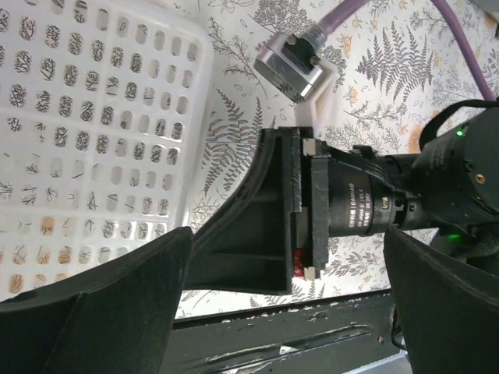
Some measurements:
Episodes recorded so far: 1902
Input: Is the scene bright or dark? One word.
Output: Bright
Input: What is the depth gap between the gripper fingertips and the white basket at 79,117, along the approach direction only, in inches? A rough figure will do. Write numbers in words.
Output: five inches
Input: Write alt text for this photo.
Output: A wrist or gripper camera view of a slotted white basket and black equipment over a plant-print cloth.
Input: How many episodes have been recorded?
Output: 1902 episodes
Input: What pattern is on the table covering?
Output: It has a printed pattern of ferns, leaves and flowers on a pale background.
